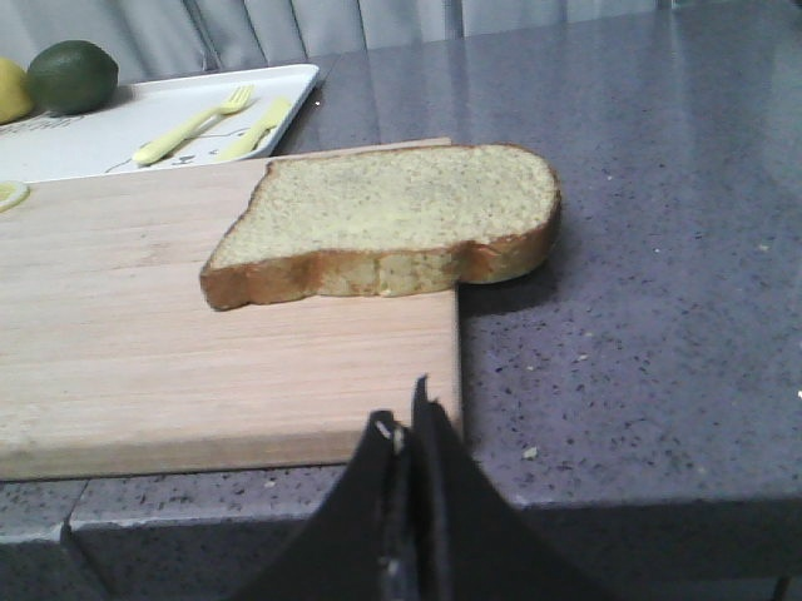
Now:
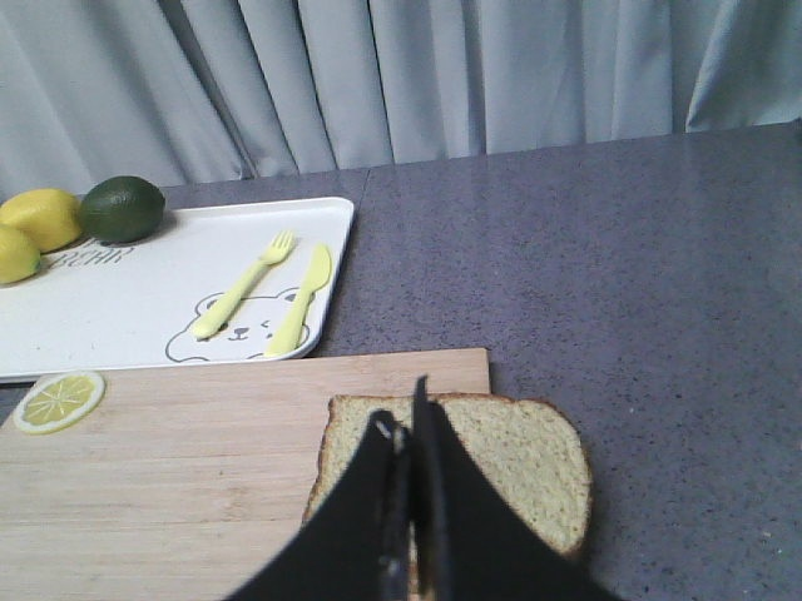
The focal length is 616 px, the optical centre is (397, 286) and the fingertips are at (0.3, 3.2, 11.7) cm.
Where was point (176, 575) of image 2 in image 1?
[75, 305]
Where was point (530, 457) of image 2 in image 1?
[489, 178]
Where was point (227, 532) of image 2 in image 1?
[140, 273]
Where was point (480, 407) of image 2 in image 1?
[437, 153]
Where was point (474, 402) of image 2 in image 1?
[430, 151]
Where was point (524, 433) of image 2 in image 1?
[484, 165]
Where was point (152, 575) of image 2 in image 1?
[49, 307]
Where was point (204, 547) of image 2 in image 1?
[112, 285]
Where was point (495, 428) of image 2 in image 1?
[452, 164]
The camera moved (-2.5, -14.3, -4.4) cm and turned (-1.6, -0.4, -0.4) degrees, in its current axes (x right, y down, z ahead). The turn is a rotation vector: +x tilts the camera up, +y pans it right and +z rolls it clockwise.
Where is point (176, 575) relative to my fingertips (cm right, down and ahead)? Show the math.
In image 1: (75, 305)
Lens distortion: small
Without the rotation = (75, 305) rotated by (1.6, 0.4, 0.4) degrees = (81, 286)
Shift in y = 286 − 575 = -289 px
Pixels from centre = 286 − 286 = 0 px
Depth = (focal length × move down − pixels from centre × move ahead) / shift = (616 × (-14.3) − 0 × (-4.4)) / (-289) = (-8808.8 − 0) / (-289) = -8808.8 / (-289) = 30.5 cm
Right of the camera ≈ -10.8 cm
Down from the camera ≈ 14.2 cm
Offset = (right, down, depth) − fingertips = (-10.8, 14.2, 30.5) − (0.3, 3.2, 11.7) = (-11.1, 11.0, 18.8) cm
If I closed now, would that point be between the fingertips? no
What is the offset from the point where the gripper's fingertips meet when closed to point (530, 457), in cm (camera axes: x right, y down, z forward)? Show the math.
In image 1: (489, 178)
Lens distortion: small
Without the rotation = (489, 178) rotated by (1.6, 0.4, 0.4) degrees = (495, 161)
Shift in y = 161 − 457 = -296 px
Pixels from centre = 161 − 286 = -125 px
Depth = (focal length × move down − pixels from centre × move ahead) / shift = (616 × (-14.3) − (-125) × (-4.4)) / (-296) = (-8808.8 − 550) / (-296) = -9358.8 / (-296) = 31.6 cm
Right of the camera = (x − centre x) × depth / focal length = (530 − 397) × 31.6 / 616 = 6.8 cm
Down from the camera = (y − centre y) × depth / focal length = (457 − 286) × 31.6 / 616 = 8.8 cm
Offset = (right, down, depth) − fingertips = (6.8, 8.8, 31.6) − (0.3, 3.2, 11.7) = (6.5, 5.6, 19.9) cm
If I closed now, would that point be between the fingertips? no
